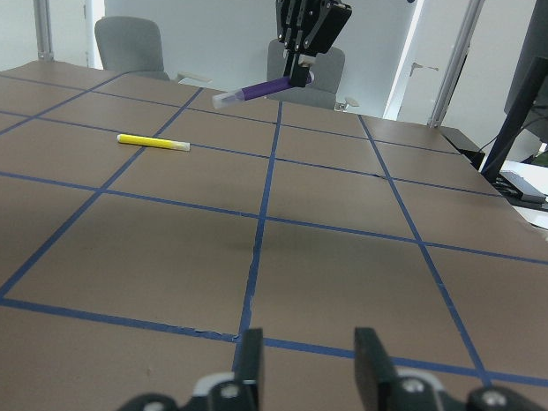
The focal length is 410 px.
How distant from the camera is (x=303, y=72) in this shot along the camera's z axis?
493 mm

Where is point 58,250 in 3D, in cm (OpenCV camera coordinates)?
(-24.5, 5.2, 47.0)

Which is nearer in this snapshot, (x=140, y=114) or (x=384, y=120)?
(x=140, y=114)

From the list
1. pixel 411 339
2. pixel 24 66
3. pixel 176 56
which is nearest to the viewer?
pixel 411 339

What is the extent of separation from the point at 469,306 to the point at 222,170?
0.446 metres

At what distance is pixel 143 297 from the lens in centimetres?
42.5

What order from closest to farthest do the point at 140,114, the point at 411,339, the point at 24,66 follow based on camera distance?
the point at 411,339
the point at 140,114
the point at 24,66

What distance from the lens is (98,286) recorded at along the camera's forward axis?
429 mm

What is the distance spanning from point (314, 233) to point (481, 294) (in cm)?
23.0

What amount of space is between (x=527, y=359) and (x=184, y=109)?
0.860 metres

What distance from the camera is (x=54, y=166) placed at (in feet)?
2.123

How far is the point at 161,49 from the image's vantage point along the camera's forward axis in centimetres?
211.5

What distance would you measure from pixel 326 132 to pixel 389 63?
1442 mm

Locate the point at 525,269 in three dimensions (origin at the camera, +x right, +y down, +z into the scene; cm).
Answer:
(36.7, 9.3, 59.3)

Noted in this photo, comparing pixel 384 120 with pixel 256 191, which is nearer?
pixel 256 191

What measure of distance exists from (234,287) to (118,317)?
0.124 metres

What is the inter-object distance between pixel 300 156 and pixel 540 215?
1.957 feet

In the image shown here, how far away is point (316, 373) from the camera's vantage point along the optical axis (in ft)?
1.222

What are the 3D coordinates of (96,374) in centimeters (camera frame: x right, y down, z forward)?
(-14.6, 13.9, 33.9)

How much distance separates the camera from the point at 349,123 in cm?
113.5

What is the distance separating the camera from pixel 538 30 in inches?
40.54

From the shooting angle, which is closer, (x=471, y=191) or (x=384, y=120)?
(x=471, y=191)

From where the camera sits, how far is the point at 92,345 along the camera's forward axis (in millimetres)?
364
